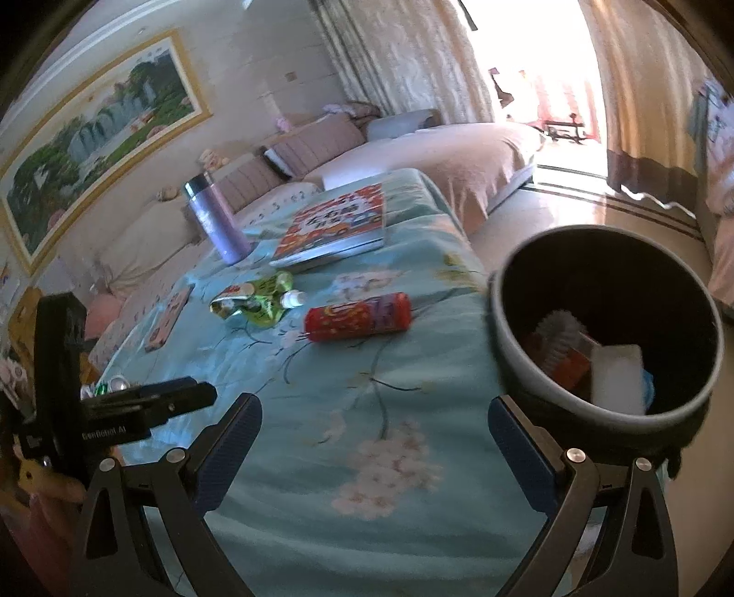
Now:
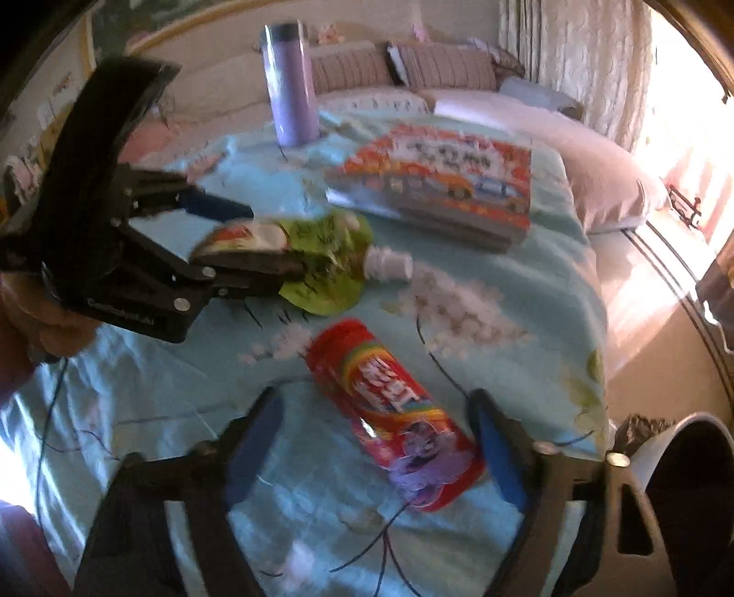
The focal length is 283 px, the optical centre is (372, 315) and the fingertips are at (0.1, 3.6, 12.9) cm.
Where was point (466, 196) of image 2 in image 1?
[346, 230]
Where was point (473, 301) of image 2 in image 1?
[371, 275]
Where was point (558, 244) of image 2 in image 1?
[411, 223]
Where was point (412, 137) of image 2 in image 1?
[308, 217]
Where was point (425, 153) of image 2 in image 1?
[318, 222]
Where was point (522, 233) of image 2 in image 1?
[381, 230]
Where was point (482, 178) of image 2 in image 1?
[353, 216]
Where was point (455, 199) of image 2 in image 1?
[341, 235]
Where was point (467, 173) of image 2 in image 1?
[345, 219]
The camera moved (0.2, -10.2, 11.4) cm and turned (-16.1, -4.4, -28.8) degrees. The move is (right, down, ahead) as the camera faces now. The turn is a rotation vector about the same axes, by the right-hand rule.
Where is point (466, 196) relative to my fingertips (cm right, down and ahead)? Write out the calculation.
Same point in image 1: (346, 230)
Lens distortion: too large to triangulate
Depth by eye: about 18.2 cm
Right of the camera: about 6.8 cm
Down from the camera: about -8.5 cm
Offset = (right, down, depth) - fingertips = (6.8, -8.5, 18.2) - (0.1, 3.6, 12.9) = (6.7, -12.1, 5.3) cm
Would the fingertips close on that exact spot? no
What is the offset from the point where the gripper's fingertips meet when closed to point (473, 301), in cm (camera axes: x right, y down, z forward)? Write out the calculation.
Same point in image 1: (371, 275)
Lens distortion: small
Without the rotation = (371, 275) rotated by (16.1, 4.4, 28.8) degrees = (435, 202)
Parallax in y = 202 - 301 = -99 px
Pixels from centre = 202 - 315 = -113 px
Depth = (focal length * move down - pixels from centre * move ahead) / parallax = (283 * (-10.2) - (-113) * 11.4) / (-99) = (-2886.6 - (-1288.2)) / (-99) = -1598.4 / (-99) = 16.1 cm
Right of the camera: about 6.1 cm
Down from the camera: about -0.8 cm
Offset = (right, down, depth) - fingertips = (6.1, -0.8, 16.1) - (0.1, 3.6, 12.9) = (6.0, -4.4, 3.2) cm
Would the fingertips close on that exact spot? no
